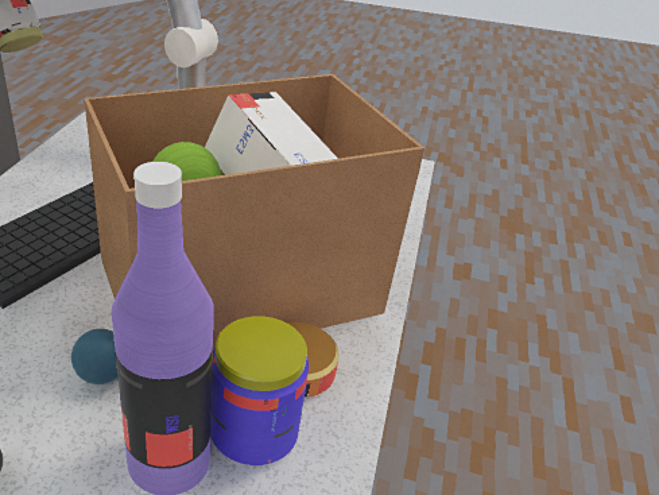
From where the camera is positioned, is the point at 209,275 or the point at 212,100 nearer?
the point at 209,275

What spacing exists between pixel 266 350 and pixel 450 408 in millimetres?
1316

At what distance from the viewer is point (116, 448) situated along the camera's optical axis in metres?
0.574

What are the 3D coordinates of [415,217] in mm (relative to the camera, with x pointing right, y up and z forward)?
(125, 43, 971)

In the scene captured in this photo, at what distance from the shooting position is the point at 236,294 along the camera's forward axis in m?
0.655

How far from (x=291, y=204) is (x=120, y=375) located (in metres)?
0.236

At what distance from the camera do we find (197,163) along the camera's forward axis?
0.649 metres

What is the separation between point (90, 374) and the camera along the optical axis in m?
0.600

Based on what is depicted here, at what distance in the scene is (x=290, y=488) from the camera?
57.0cm

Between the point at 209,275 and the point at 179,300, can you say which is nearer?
the point at 179,300

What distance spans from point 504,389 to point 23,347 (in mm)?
1467

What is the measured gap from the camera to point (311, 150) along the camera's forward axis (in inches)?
25.98

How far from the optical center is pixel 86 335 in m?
0.612

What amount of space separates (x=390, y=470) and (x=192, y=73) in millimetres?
1076

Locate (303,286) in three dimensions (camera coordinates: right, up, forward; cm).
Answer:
(-2.8, -4.2, 69.4)

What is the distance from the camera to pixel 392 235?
0.711 m
